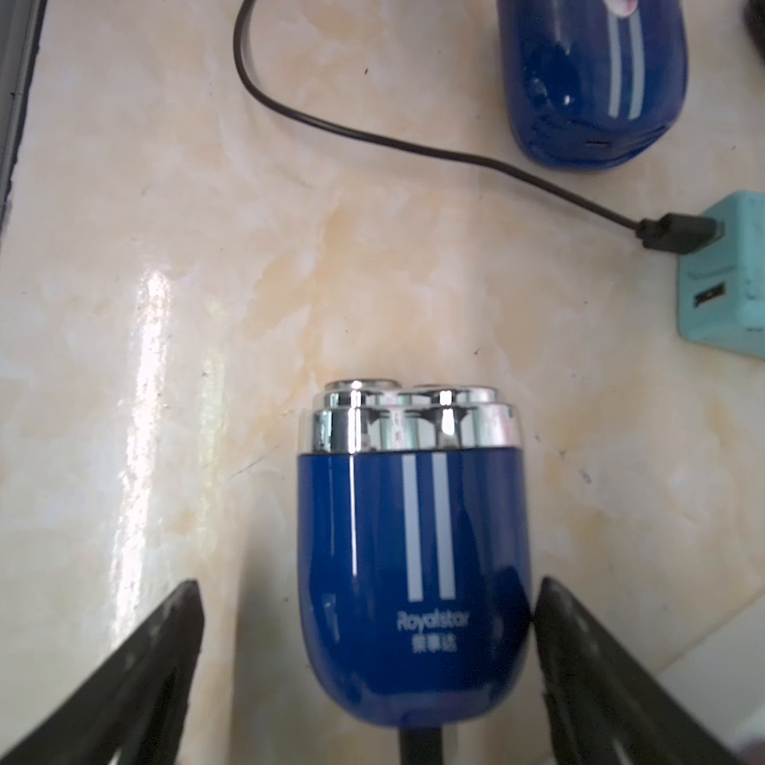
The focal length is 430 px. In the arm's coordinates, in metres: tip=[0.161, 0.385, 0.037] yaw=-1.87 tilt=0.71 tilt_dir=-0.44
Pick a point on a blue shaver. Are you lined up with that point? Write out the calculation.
Blue shaver: pixel (412, 546)
Where the gripper would land if lowered straight down: (369, 611)
Error right in the picture ≈ 0.007 m
Error up in the picture ≈ 0.015 m
Picture right, in the arm's axes = (cos(yaw), sin(yaw)) = (cos(-1.87), sin(-1.87)) = (-0.295, -0.956)
Picture up, in the arm's axes = (-sin(yaw), cos(yaw)) = (0.956, -0.295)
Move = error right × picture right + error up × picture up = 0.007 × (-0.295, -0.956) + 0.015 × (0.956, -0.295) = (0.012, -0.011) m
New position = tip + move = (0.161, 0.385) + (0.012, -0.011) = (0.173, 0.374) m
Distance to move = √(0.012² + (-0.011)²) = 0.016 m
Lined up (within 0.02 m)? 0.016 < 0.02, so yes
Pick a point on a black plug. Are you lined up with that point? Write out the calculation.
Black plug: pixel (676, 234)
Where the gripper would land if lowered straight down: (369, 611)
Error right in the picture ≈ 0.096 m
Error up in the picture ≈ 0.096 m
Picture right, in the arm's axes = (cos(yaw), sin(yaw)) = (cos(-1.87), sin(-1.87)) = (-0.295, -0.956)
Picture up, in the arm's axes = (-sin(yaw), cos(yaw)) = (0.956, -0.295)
Move = error right × picture right + error up × picture up = 0.096 × (-0.295, -0.956) + 0.096 × (0.956, -0.295) = (0.063, -0.120) m
New position = tip + move = (0.161, 0.385) + (0.063, -0.120) = (0.224, 0.265) m
Distance to move = √(0.063² + (-0.120)²) = 0.136 m
Lined up (within 0.02 m)? 0.136 ≥ 0.02, so no
